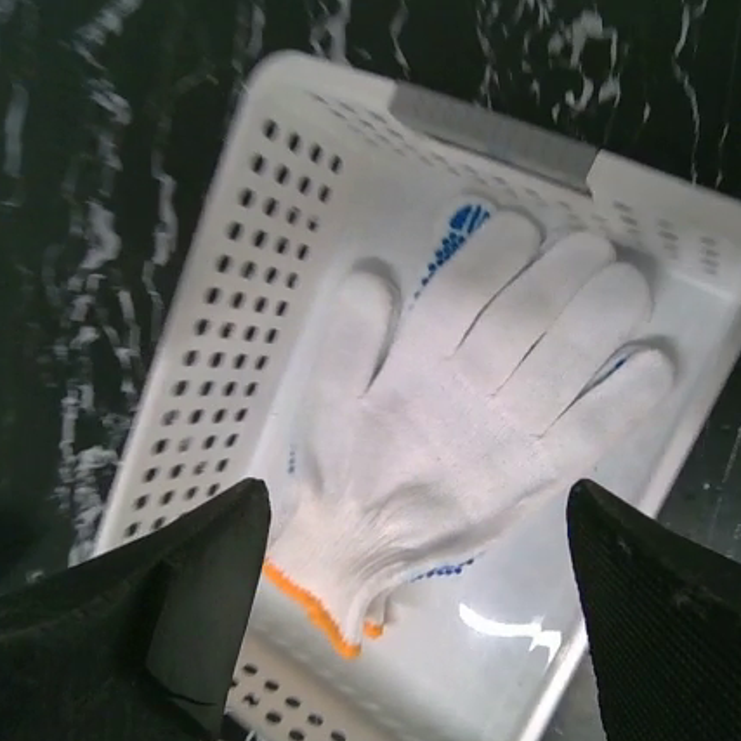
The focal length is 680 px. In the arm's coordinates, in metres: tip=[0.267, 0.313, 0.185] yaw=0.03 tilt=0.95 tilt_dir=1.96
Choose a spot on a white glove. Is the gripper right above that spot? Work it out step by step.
White glove: pixel (453, 420)
Going straight down, the gripper lands at: (583, 452)
Error right in the picture ≈ -0.059 m
Error up in the picture ≈ 0.013 m
Picture right, in the arm's axes = (cos(yaw), sin(yaw)) = (cos(0.03), sin(0.03)) = (1.000, 0.030)
Picture up, in the arm's axes = (-sin(yaw), cos(yaw)) = (-0.030, 1.000)
Move = error right × picture right + error up × picture up = -0.059 × (1.000, 0.030) + 0.013 × (-0.030, 1.000) = (-0.059, 0.011) m
Target = tip + move = (0.267, 0.313) + (-0.059, 0.011) = (0.208, 0.324) m
Distance to move = √((-0.059)² + 0.011²) = 0.060 m
Lined up (within 0.02 m)? 0.060 ≥ 0.02, so no
